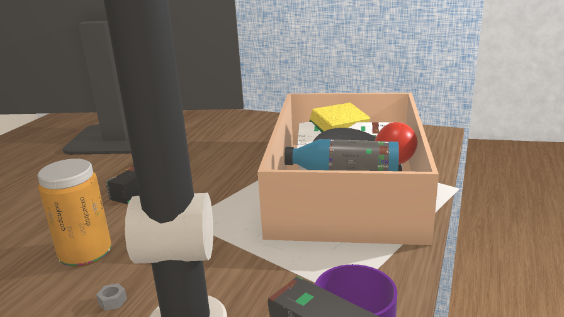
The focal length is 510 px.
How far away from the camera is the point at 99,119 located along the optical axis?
3.861 ft

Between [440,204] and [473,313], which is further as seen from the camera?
[473,313]

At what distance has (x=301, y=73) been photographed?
134.6cm

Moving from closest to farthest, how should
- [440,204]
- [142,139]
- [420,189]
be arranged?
[142,139], [420,189], [440,204]

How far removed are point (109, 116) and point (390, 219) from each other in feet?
2.341

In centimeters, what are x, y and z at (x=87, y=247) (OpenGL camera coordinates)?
(-28.6, -13.1, -75.4)

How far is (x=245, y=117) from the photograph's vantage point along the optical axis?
1.331m

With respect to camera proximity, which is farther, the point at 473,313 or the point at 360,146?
the point at 473,313

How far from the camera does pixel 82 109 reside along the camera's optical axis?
3.931ft

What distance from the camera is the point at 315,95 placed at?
1.087 metres

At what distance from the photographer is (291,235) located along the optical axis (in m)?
0.799

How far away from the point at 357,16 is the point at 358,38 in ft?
0.168

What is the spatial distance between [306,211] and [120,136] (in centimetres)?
59.9

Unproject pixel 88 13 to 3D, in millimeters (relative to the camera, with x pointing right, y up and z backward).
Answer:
(-416, 312, -1103)

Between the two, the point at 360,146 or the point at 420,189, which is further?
the point at 360,146

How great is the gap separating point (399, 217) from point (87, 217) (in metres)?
0.456

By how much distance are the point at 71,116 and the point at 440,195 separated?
39.57 inches

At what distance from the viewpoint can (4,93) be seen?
3.916 feet

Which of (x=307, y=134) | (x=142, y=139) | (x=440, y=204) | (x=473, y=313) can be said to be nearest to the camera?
(x=142, y=139)

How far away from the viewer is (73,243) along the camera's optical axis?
744 millimetres

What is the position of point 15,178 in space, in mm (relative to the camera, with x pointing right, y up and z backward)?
(-551, -41, -1060)

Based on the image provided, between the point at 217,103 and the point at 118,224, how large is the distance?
40.1 cm

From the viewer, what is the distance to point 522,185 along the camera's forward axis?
2647mm
